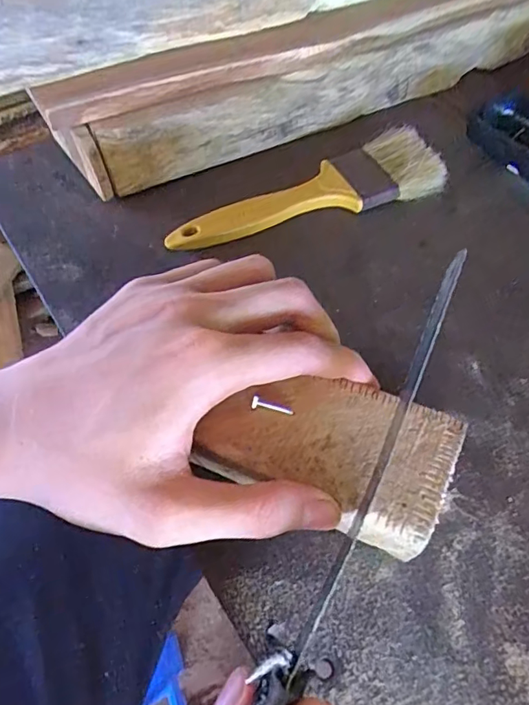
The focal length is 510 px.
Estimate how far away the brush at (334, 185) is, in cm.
31.1
